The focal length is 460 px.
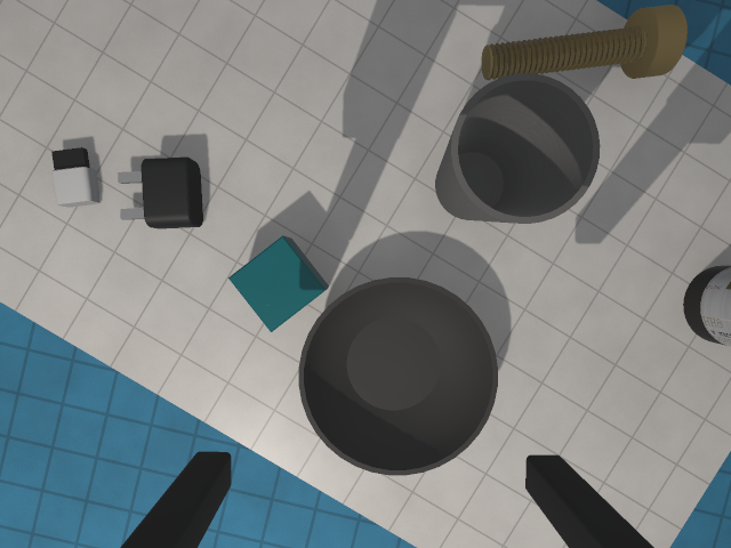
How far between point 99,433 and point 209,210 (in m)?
0.160

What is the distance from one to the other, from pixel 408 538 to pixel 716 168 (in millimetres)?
312

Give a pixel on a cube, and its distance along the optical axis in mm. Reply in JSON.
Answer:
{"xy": [279, 282], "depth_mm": 257}

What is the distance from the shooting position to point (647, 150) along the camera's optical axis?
29.9 cm

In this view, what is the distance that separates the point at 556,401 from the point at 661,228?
0.427 feet

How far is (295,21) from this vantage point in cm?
29.1

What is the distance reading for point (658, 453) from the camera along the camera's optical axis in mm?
305

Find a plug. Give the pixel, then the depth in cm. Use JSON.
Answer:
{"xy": [74, 178], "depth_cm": 27.7}

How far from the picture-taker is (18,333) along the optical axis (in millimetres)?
293

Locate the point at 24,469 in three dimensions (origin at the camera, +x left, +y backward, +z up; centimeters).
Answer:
(22.0, -29.6, -12.6)

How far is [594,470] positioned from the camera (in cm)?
30.4

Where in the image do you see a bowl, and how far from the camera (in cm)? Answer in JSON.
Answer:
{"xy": [398, 376], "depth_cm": 29.5}

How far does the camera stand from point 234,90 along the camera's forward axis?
291 mm

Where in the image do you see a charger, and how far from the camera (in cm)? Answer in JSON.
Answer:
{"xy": [167, 193], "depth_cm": 26.7}

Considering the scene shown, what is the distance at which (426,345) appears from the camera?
0.295 metres

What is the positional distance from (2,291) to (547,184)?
1.092ft

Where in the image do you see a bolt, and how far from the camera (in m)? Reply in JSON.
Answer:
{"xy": [631, 46], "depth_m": 0.271}

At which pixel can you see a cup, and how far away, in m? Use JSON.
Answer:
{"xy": [519, 152], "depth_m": 0.263}

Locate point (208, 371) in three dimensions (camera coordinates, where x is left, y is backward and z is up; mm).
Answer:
(101, -296, -63)

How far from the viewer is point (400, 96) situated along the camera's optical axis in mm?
294
